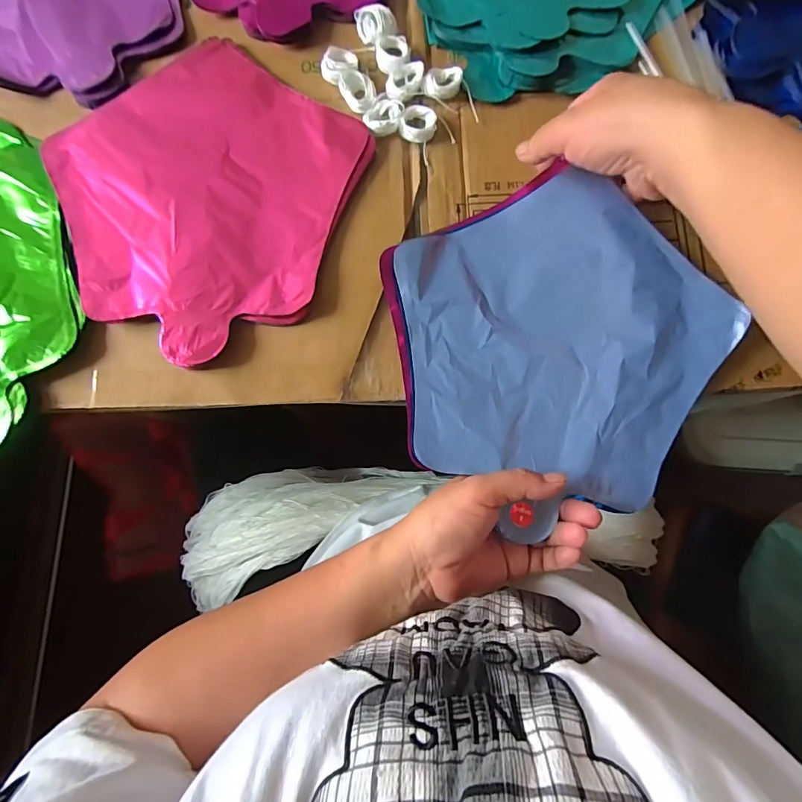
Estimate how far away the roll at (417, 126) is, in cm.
35.1
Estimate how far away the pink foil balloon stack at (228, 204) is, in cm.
34.1
